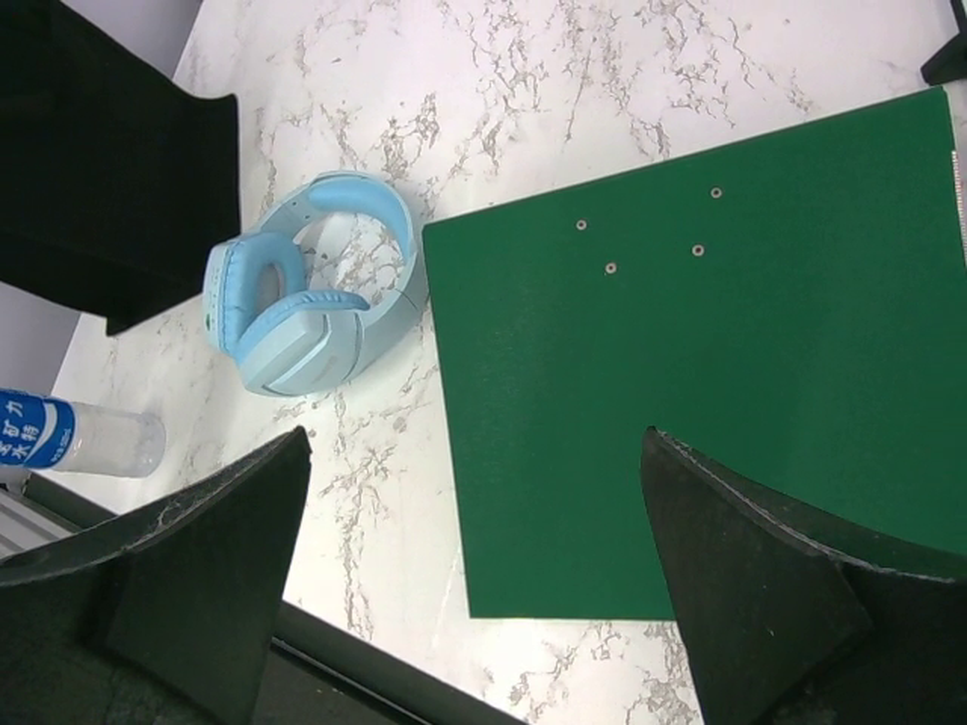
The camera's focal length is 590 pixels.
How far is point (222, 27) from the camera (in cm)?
75.7
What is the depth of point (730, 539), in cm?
9.5
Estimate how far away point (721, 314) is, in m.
0.350
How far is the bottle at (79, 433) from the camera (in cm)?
53.9
